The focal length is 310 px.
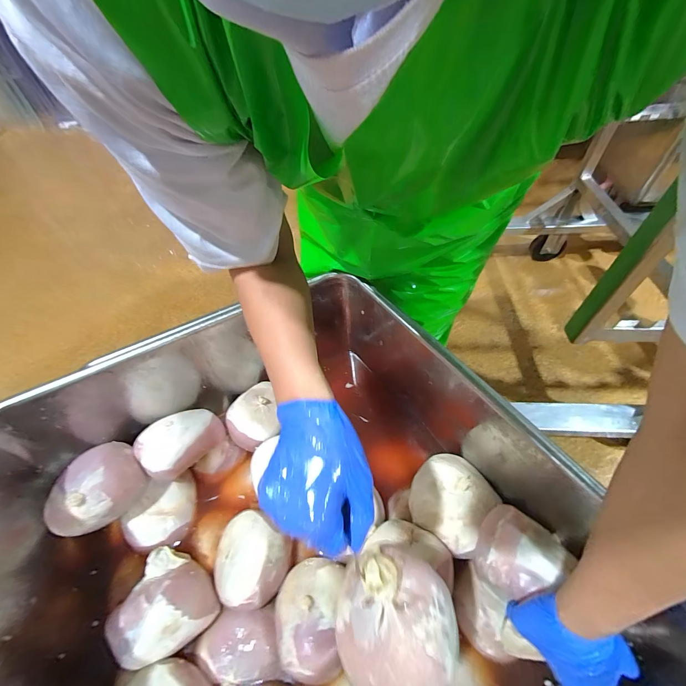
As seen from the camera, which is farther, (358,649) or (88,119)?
(358,649)

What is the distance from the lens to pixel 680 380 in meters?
0.165

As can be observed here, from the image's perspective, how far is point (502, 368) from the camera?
1.214 m

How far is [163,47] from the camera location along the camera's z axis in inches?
5.75

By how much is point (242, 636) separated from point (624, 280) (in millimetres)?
759

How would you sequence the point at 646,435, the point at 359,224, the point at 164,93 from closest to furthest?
1. the point at 164,93
2. the point at 646,435
3. the point at 359,224

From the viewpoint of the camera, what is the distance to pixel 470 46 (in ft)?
0.464

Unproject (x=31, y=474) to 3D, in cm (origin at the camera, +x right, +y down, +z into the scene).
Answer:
(-52.9, 22.3, 53.1)

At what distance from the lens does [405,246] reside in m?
0.474

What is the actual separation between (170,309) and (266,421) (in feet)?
4.359

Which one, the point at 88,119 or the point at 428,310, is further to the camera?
the point at 428,310

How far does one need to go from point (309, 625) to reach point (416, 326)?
0.456 metres

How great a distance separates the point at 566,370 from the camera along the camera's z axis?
1186 mm

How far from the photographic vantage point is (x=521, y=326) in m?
1.332

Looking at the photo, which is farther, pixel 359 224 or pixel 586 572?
pixel 359 224

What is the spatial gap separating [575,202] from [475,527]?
4.869 ft

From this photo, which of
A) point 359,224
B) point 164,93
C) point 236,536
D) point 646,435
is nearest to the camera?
point 164,93

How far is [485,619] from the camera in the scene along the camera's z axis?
44.8 cm

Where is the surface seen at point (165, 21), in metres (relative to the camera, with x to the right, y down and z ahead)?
(-0.078, -0.141, 0.137)

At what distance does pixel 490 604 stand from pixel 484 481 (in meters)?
0.166

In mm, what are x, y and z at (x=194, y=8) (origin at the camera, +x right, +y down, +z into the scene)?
(-64, -144, 134)

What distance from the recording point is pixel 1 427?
0.490 m

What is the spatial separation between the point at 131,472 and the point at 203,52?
609 millimetres
